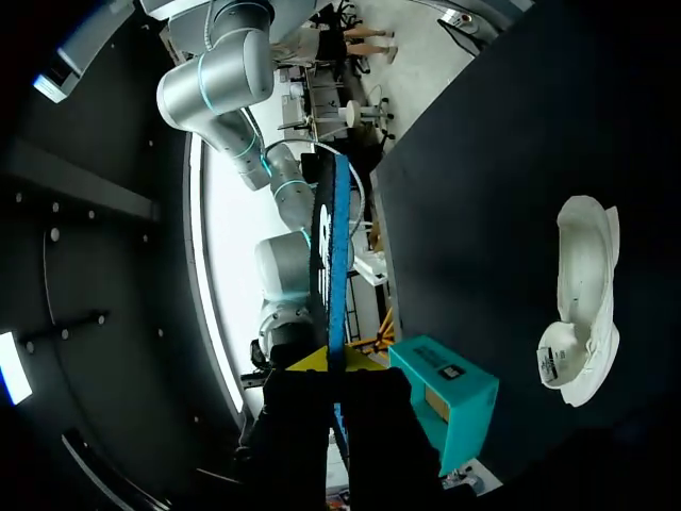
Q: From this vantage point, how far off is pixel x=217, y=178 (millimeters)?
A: around 2898 millimeters
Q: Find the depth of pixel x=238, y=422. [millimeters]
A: around 2595 millimeters
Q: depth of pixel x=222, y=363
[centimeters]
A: around 256.7 centimeters
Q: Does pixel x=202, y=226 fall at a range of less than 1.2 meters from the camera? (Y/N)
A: N
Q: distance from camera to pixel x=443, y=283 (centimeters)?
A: around 56.8 centimeters
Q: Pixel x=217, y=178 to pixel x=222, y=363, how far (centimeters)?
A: around 269.5 centimeters
